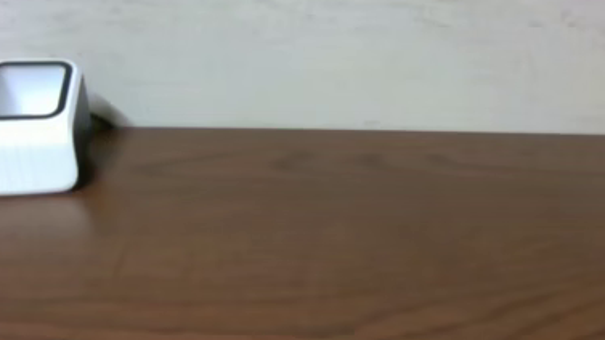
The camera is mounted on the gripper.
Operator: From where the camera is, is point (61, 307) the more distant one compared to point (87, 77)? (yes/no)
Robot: No
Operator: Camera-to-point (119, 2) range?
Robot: 556 mm
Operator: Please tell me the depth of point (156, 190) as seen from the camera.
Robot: 486 mm
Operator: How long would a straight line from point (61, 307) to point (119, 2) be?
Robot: 333 mm
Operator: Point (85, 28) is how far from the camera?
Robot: 568 mm
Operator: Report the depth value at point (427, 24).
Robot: 561 mm
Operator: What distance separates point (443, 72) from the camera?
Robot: 583 mm
